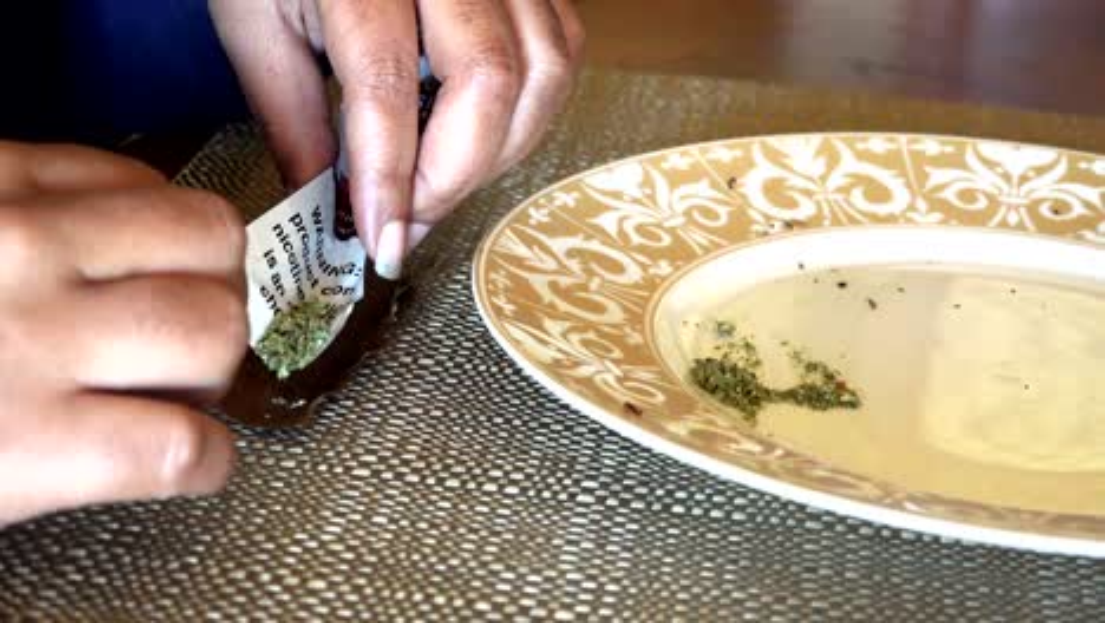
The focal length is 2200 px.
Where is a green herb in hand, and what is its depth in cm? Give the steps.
Pixel: (296, 336)
Opposite edges: (267, 364), (327, 305)
Apparent size = √((327 - 267)² + (364 - 305)²) = 84 px
Actual size ≈ 2.1 cm
Distance from the camera = focal length × actual size / apparent size = 2200 × 2.1 / 84 = 55.0 cm
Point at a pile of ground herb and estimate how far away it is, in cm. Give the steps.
Pixel: (756, 395)
Opposite edges: (692, 369), (858, 395)
Apparent size = √((858 - 692)² + (395 - 369)²) = 168 px
Actual size ≈ 4.3 cm
Distance from the camera = focal length × actual size / apparent size = 2200 × 4.3 / 168 = 56.3 cm
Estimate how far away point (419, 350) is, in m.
0.577
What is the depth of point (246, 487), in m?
0.509
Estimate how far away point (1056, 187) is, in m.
0.691
